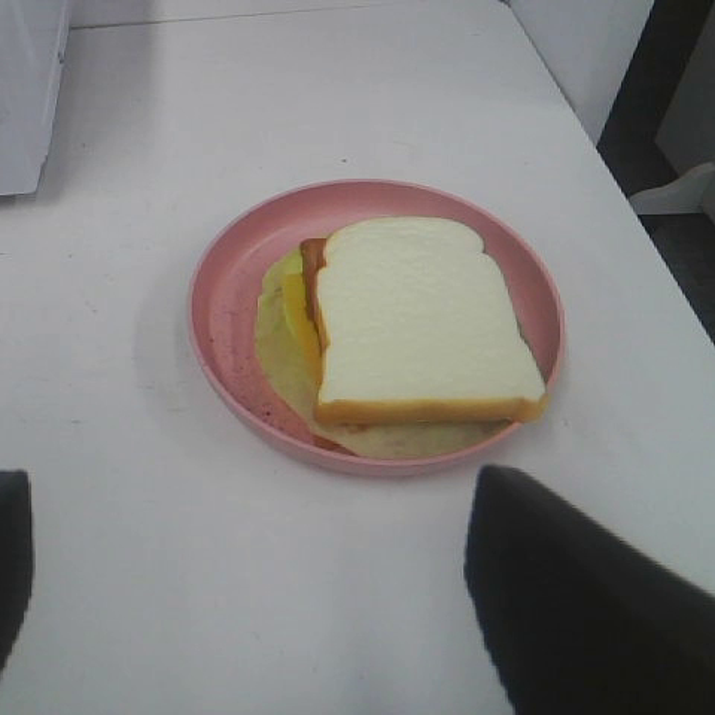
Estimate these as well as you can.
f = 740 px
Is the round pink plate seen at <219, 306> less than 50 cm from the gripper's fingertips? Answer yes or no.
Yes.
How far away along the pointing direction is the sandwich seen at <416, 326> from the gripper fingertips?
256 mm.
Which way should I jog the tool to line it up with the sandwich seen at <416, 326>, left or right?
Right.
